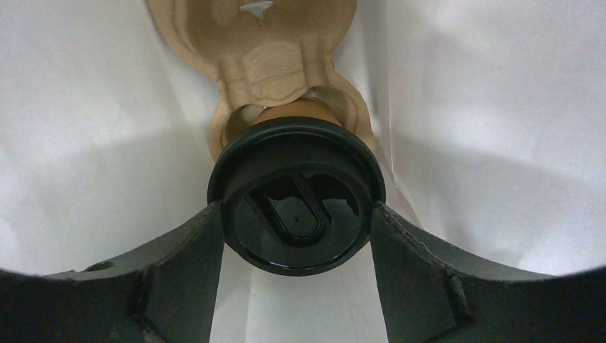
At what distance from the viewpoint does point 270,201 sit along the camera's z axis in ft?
0.470

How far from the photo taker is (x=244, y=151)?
13.9 centimetres

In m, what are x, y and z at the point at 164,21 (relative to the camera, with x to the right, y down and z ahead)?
(-0.078, -0.086, 0.175)

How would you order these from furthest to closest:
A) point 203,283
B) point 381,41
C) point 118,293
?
point 381,41 → point 203,283 → point 118,293

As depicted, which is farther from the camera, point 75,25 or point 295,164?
point 75,25

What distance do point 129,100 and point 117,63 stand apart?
2.4 cm

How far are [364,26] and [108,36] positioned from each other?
16.7cm

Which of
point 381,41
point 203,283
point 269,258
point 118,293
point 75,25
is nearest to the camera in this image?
point 118,293

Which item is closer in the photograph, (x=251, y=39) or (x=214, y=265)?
(x=214, y=265)

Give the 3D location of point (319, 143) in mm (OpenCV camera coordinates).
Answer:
(8, -12, 135)

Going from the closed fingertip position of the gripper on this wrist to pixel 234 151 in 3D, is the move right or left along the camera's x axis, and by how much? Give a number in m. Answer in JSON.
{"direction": "left", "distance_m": 0.028}

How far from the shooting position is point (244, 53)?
188 millimetres

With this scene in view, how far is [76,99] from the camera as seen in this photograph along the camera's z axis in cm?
19.6

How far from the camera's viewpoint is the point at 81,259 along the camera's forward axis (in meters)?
0.254

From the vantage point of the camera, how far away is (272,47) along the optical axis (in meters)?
0.187

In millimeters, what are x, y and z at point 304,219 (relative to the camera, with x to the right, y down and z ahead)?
(2, 22, 147)

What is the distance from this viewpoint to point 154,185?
23.9cm

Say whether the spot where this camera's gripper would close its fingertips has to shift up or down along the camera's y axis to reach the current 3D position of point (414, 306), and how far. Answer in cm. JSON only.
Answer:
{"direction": "down", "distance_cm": 2.1}

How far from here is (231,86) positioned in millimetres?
191

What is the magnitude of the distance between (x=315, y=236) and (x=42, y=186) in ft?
0.665

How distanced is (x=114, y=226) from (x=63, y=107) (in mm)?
100

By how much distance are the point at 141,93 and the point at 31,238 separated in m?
0.146

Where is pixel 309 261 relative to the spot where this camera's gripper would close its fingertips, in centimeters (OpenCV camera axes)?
(0.5, 2.8, 0.6)

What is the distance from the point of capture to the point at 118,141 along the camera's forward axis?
21.5 centimetres

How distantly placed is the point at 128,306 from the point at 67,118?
0.193 m

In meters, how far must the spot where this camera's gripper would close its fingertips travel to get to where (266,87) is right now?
0.085

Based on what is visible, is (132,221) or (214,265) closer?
(214,265)
